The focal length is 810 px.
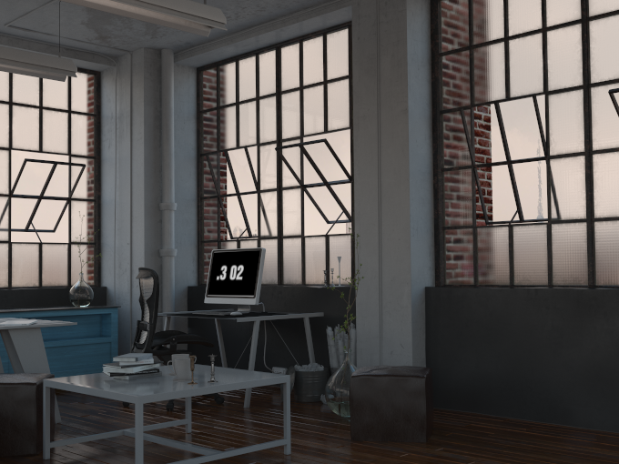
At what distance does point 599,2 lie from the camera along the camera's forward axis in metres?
5.31

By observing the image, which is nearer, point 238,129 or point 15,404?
point 15,404

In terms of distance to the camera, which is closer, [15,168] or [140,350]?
[140,350]

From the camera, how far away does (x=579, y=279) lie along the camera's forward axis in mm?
5360

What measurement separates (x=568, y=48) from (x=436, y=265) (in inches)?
72.9

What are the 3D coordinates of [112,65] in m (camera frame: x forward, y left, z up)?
(8.40, 2.03, 1.71)

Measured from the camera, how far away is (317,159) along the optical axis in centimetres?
692

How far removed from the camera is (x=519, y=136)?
18.5 feet

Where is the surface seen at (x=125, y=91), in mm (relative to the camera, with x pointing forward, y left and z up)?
(8267, 1866, 1426)

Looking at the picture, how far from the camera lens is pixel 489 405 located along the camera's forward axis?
5660mm

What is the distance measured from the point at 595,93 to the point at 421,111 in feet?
4.43

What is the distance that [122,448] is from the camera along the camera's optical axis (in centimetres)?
482

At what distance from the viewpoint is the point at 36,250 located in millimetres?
8085

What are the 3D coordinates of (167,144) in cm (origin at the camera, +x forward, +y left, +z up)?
(804, 140, 87)

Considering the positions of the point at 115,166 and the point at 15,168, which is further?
the point at 15,168

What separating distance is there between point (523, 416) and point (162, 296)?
154 inches

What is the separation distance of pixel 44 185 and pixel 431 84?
4.04 metres

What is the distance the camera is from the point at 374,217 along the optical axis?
626cm

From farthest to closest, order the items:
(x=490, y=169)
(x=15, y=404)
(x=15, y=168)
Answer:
(x=15, y=168)
(x=490, y=169)
(x=15, y=404)

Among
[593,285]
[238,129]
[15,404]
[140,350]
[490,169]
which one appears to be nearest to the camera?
[15,404]

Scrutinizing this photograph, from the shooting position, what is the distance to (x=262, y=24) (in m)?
7.28

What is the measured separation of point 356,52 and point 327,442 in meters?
3.15

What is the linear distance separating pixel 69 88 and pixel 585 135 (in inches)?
211
